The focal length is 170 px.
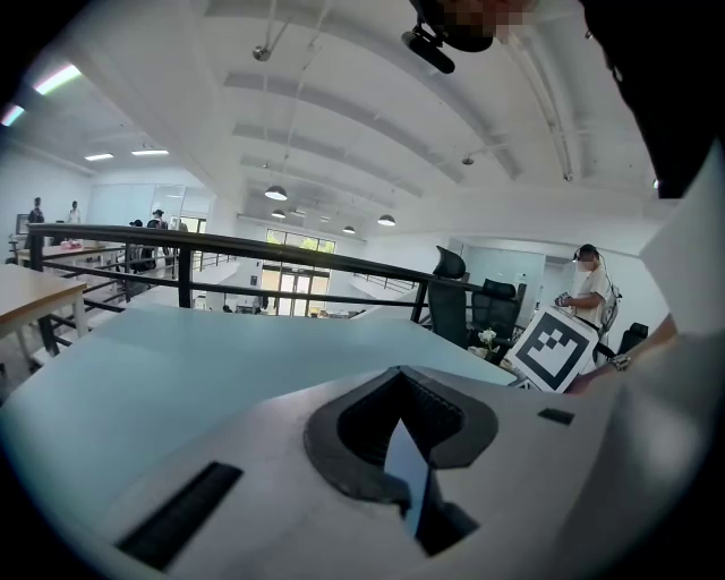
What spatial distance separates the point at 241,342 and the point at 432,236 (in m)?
5.485

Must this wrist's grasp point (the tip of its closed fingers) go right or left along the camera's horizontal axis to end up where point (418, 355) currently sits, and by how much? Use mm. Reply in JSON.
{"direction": "right", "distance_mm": 201}

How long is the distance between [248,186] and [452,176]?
706.5 cm

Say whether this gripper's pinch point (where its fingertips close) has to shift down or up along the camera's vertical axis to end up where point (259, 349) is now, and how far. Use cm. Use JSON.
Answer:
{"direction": "down", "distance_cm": 12.7}

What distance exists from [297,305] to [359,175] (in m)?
6.649

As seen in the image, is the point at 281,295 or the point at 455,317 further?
the point at 455,317

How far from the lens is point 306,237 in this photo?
6.792 meters

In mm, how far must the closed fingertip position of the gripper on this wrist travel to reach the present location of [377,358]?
411

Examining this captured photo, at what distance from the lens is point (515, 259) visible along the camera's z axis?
13.055ft

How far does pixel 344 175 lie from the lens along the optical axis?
4776 mm

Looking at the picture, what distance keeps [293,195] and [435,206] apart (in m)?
5.152

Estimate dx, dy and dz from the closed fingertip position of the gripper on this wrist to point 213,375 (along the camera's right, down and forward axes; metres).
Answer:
(-0.298, 0.137, 0.146)

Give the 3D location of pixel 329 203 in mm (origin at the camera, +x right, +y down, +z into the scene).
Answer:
(-1146, -3188, 6542)

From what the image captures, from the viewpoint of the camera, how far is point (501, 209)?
3.070 meters

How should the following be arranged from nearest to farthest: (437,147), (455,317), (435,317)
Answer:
(435,317), (455,317), (437,147)

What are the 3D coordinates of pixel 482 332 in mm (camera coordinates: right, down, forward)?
(1005, 413, 1163)

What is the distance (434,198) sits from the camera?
16.056ft

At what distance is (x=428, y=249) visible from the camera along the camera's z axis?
5070mm

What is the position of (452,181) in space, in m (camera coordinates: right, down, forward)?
(2.649, -2.774, 3.979)

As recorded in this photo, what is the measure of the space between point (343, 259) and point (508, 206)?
4.321 metres

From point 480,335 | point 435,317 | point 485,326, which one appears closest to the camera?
point 435,317

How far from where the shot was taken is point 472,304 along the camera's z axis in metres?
1.491

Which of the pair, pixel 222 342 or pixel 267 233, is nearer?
pixel 222 342

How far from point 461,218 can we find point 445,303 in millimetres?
4258

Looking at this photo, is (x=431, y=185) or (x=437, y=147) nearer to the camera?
(x=437, y=147)

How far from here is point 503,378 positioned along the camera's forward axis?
409 mm

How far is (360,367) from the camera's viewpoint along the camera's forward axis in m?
0.420
